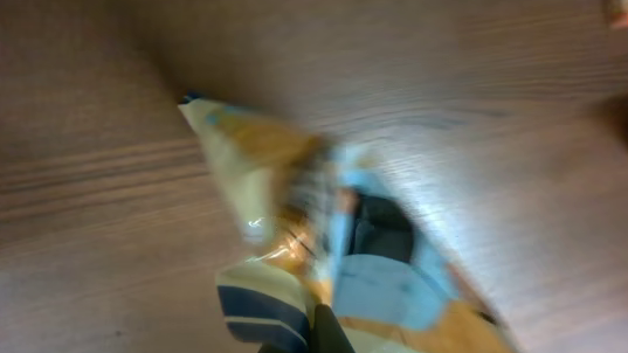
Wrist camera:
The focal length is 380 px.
In this photo, of the spot at 371,136 and the spot at 625,232, the one closer to the camera is the spot at 371,136.
The z-distance from the camera to the spot at 34,139 is 23 centimetres.
The z-distance from the camera to the spot at 76,192 is 24 centimetres.
Along the camera's viewing axis, the spot at 432,182 is 32 centimetres out.
